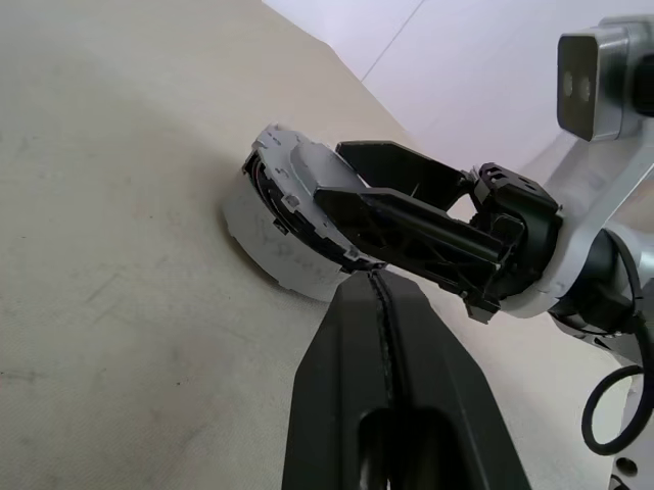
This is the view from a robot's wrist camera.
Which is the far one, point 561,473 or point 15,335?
Point 561,473
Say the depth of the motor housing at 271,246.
Roughly 18.0 centimetres
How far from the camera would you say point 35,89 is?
Roughly 18.0 centimetres
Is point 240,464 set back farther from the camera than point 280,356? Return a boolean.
False
